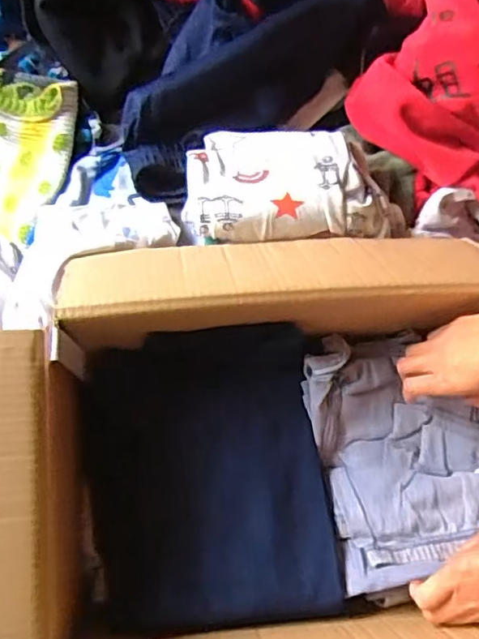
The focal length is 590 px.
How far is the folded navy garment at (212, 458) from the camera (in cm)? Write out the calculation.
Edge pixels: (189, 333), (228, 626)
Actual size: about 29.5 cm
Size in the image = sqrt((228 - 189)^2 + (626 - 333)^2) = 296 px
Depth = focal length * actual size / size in the image = 590 * 29.5 / 296 = 58.8 cm
